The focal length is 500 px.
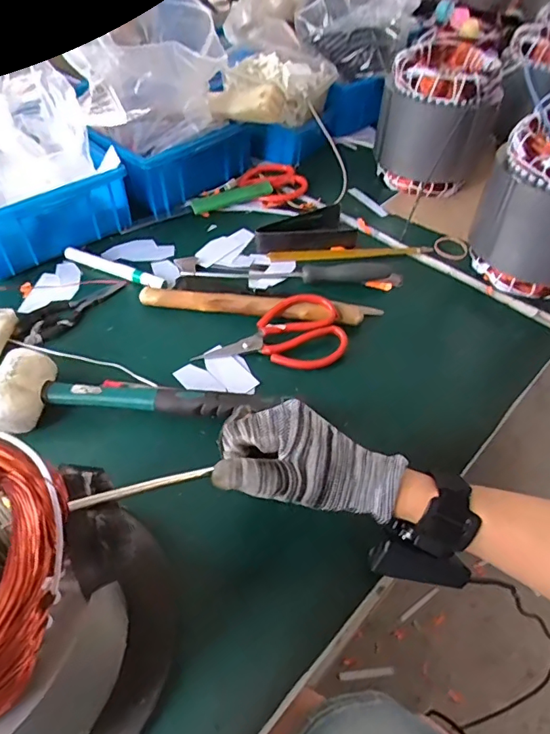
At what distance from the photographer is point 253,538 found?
410mm

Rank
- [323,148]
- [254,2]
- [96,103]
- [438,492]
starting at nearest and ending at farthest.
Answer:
[438,492] → [96,103] → [323,148] → [254,2]

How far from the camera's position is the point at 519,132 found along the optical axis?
50.9 cm

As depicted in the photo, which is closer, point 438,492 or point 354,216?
point 438,492

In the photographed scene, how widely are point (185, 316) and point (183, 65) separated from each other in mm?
304

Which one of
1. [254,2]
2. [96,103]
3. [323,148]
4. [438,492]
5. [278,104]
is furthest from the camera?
[254,2]

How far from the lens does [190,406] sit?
1.475 feet

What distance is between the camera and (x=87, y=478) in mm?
277

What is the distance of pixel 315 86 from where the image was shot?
70.6cm

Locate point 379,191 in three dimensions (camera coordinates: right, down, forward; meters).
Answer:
(0.158, -0.265, 0.748)

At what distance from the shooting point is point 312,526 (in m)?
0.40

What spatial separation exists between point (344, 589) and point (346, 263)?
0.37 metres

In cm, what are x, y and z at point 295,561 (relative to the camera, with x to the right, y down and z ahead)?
(1.6, 15.8, 40.3)

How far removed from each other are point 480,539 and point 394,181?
1.811 ft

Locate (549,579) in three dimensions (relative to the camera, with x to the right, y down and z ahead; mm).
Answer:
(179, 139, 325)

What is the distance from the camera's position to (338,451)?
349mm

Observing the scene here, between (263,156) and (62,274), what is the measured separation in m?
0.37

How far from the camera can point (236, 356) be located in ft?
1.72

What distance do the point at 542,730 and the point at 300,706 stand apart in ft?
2.25

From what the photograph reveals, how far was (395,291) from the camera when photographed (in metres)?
0.61

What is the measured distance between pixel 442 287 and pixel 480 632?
2.469 ft

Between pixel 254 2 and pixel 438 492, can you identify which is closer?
pixel 438 492

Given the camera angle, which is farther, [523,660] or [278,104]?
[523,660]
